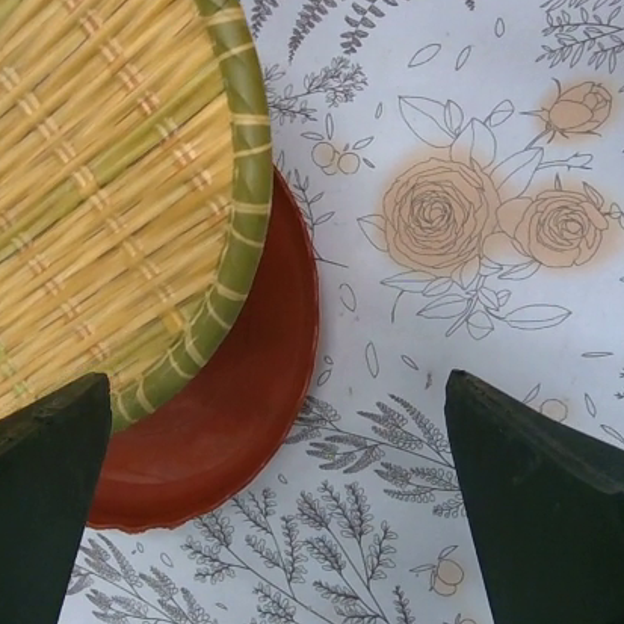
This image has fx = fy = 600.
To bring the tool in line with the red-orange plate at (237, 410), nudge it left.
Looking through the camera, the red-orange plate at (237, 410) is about 23.3 cm away.
